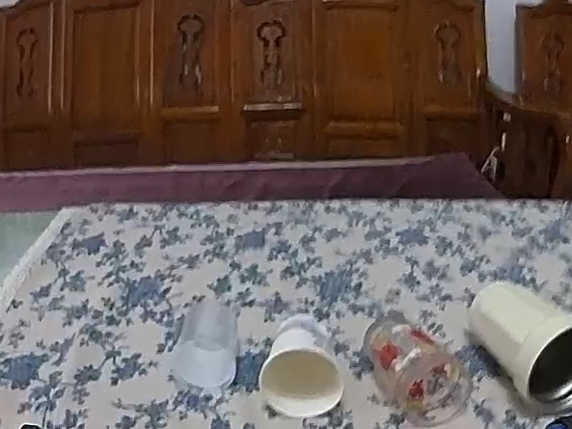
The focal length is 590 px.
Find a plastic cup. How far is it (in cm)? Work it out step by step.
Pixel: (206, 337)
Opposite edges: (176, 342), (236, 345)
Size in pixels = √((236 − 176)² + (345 − 342)²) = 60 px
Physical size ≈ 5.7 cm
Distance from the camera = focal length × physical size ÷ size in pixels = 590 × 5.7 ÷ 60 = 56.0 cm
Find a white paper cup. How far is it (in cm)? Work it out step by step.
Pixel: (298, 381)
Opposite edges: (300, 315), (300, 417)
Size in pixels = 417 − 315 = 102 px
Physical size ≈ 9.2 cm
Distance from the camera = focal length × physical size ÷ size in pixels = 590 × 9.2 ÷ 102 = 53.2 cm
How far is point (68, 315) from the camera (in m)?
0.65
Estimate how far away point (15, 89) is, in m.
1.53
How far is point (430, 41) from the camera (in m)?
1.53
